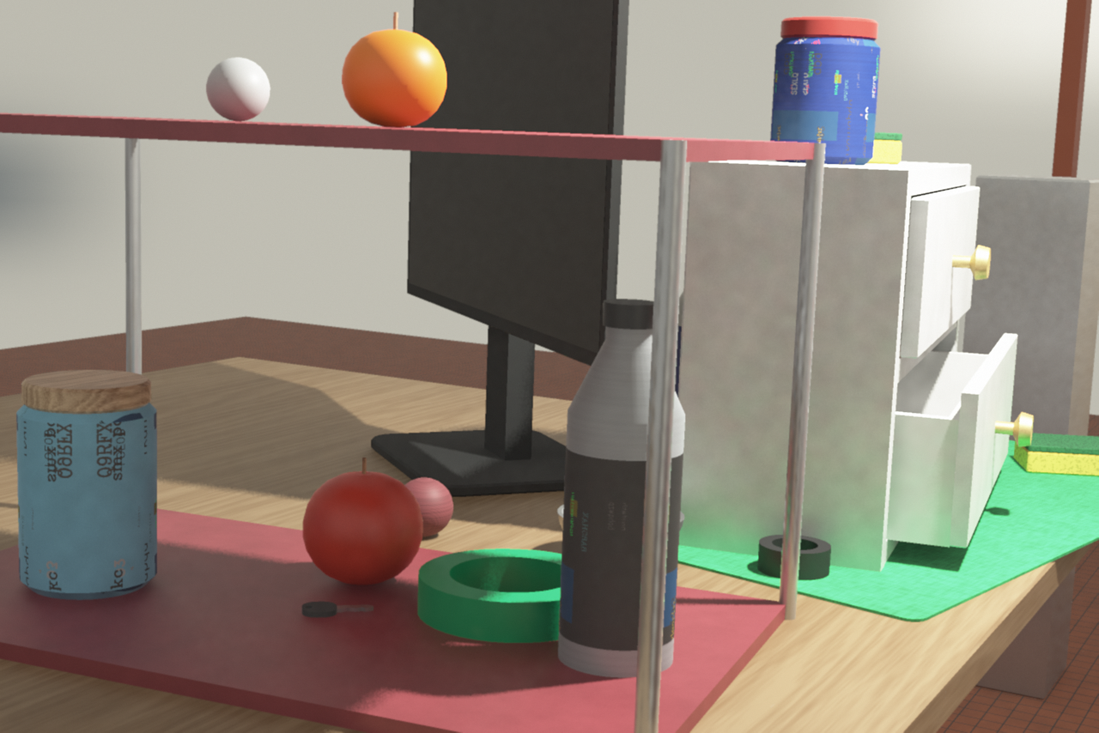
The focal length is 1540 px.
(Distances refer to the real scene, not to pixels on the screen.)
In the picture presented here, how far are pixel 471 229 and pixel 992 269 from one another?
150.0 centimetres

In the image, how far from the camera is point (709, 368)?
1104 mm

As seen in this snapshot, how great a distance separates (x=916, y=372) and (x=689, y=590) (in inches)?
20.38

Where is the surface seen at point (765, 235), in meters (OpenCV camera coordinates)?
(0.151, -0.092, 1.077)

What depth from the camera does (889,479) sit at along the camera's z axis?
1079mm

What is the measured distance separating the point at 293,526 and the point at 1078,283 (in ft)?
5.927

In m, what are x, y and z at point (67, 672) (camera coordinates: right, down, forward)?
(-0.262, 0.166, 0.836)

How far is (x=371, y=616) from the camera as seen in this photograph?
0.918 metres

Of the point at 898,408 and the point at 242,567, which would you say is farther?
the point at 898,408

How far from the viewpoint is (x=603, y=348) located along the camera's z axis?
83.1 cm

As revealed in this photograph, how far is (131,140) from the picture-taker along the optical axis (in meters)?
1.112

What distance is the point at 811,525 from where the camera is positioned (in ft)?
3.585

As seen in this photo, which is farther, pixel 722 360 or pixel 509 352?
pixel 509 352

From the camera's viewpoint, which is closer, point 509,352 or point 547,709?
point 547,709

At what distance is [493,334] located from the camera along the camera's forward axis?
4.525ft

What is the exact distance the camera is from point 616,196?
1.110 meters

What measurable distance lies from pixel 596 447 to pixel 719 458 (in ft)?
1.019
